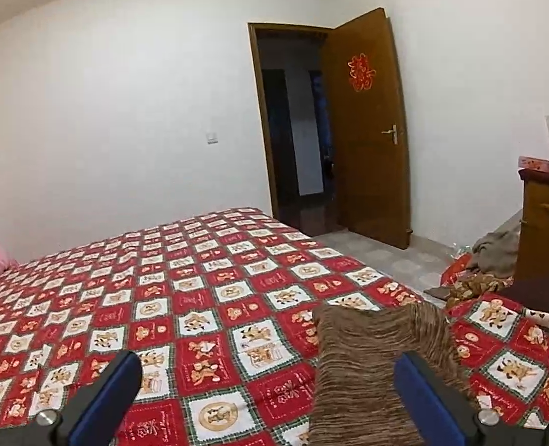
The depth of the brown striped knit garment at column 366, row 384 is 0.31 m.
Looking through the camera, the red bear-patterned bedspread at column 194, row 315 is about 0.56 m away.
Comparing the spot at column 240, row 234 with the spot at column 175, row 283, the nearer to the camera is the spot at column 175, row 283.
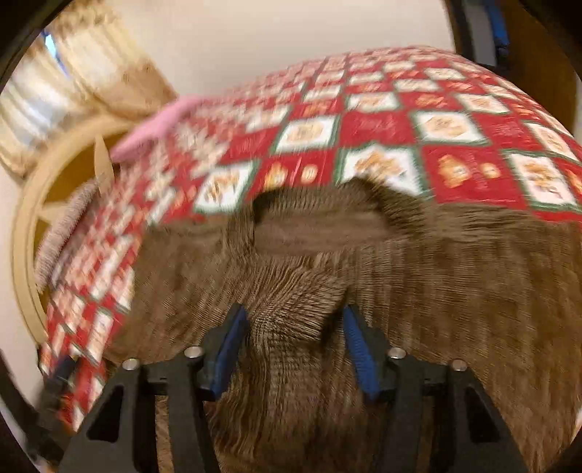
The depth of the spot at column 143, row 164 is 0.68 m.
Looking through the camera, the brown sweater at column 418, row 276 is about 0.11 m away.
Comparing the spot at column 154, row 269 with the spot at column 168, row 164, the nearer to the camera is the spot at column 154, row 269.
